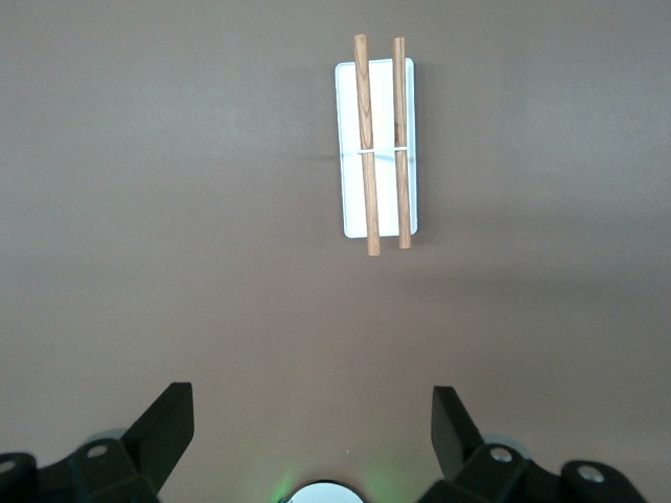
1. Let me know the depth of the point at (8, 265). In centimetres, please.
About 64.7 centimetres.
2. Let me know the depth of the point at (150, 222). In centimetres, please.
About 62.0 centimetres.
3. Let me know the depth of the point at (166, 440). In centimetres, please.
About 12.8 centimetres.
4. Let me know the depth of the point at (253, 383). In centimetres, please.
About 67.1 centimetres.
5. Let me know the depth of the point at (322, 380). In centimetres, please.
About 66.3 centimetres.
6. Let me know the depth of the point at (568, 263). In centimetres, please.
About 59.7 centimetres.
